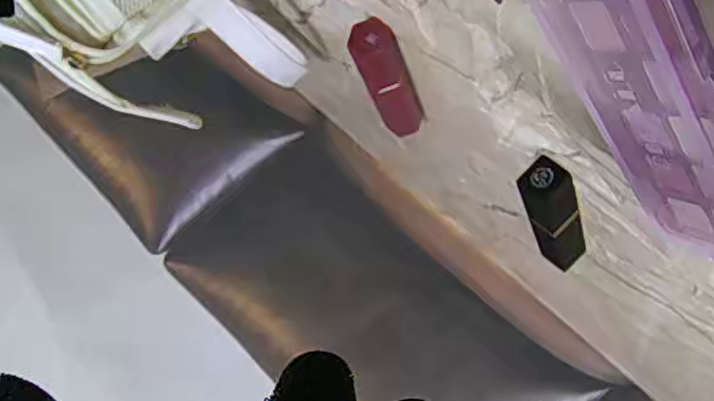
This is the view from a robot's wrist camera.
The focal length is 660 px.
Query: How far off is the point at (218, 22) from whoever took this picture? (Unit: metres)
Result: 0.437 metres
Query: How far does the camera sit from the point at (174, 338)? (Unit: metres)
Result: 0.618 metres
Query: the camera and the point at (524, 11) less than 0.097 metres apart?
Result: no
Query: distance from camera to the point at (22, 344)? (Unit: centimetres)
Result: 64.4 centimetres
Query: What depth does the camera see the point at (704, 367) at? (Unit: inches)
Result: 13.7 inches
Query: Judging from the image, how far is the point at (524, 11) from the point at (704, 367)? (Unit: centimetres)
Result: 24.5 centimetres
